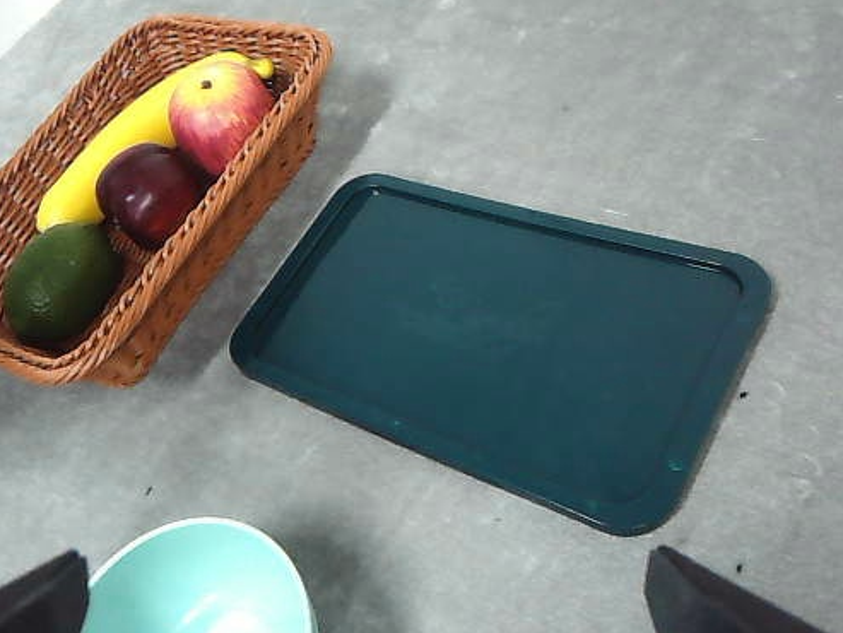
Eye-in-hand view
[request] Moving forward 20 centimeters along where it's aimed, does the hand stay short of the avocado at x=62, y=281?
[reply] Yes.
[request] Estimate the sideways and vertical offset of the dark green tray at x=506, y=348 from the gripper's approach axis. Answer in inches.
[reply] 2.9 inches to the right, then 2.3 inches down.
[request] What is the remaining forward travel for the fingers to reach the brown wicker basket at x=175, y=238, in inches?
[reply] Roughly 13.5 inches.
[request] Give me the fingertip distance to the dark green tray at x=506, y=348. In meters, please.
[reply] Roughly 0.304 meters.
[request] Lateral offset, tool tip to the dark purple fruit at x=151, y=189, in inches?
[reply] 5.3 inches to the left.
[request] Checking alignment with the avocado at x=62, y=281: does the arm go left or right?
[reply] Left.
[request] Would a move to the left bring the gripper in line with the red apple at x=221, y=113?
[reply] Yes.
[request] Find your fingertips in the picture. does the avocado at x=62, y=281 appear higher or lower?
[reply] Higher.
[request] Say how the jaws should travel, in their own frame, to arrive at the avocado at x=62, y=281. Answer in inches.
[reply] 7.3 inches to the left, then 1.5 inches down, then 14.1 inches forward.
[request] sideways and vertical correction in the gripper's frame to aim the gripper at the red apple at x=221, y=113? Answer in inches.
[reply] 3.6 inches to the left, then 2.2 inches up.
